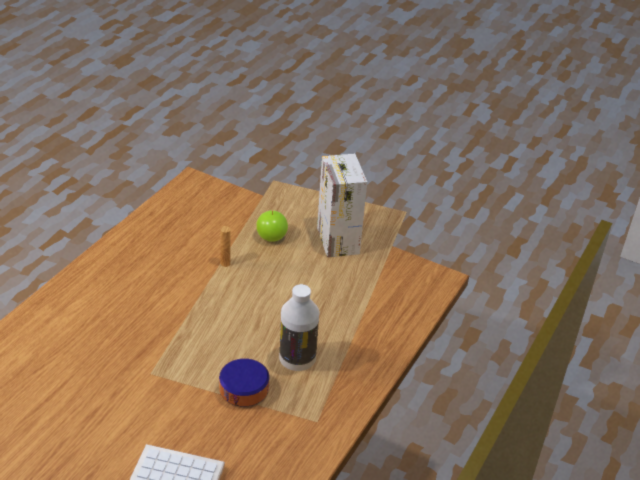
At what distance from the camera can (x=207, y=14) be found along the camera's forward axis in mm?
4166

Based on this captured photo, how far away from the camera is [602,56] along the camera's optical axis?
4.066 metres

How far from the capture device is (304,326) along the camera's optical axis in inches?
64.08

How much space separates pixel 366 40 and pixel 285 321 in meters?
2.628

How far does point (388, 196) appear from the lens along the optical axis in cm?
321.5

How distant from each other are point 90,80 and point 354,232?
2097 mm

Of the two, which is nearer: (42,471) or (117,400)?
(42,471)

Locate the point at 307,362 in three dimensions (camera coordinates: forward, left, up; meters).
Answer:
(1.688, 0.022, -0.214)

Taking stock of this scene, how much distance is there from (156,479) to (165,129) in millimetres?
2135

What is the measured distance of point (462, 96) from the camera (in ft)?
12.294

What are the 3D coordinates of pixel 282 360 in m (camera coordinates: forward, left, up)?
(1.699, 0.066, -0.212)

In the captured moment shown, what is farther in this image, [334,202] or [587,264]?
[334,202]

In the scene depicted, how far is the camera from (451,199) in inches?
126.83

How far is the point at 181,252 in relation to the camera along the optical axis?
192.6cm

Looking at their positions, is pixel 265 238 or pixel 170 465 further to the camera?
pixel 265 238

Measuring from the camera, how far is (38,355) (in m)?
1.690

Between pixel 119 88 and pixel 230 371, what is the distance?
88.57 inches
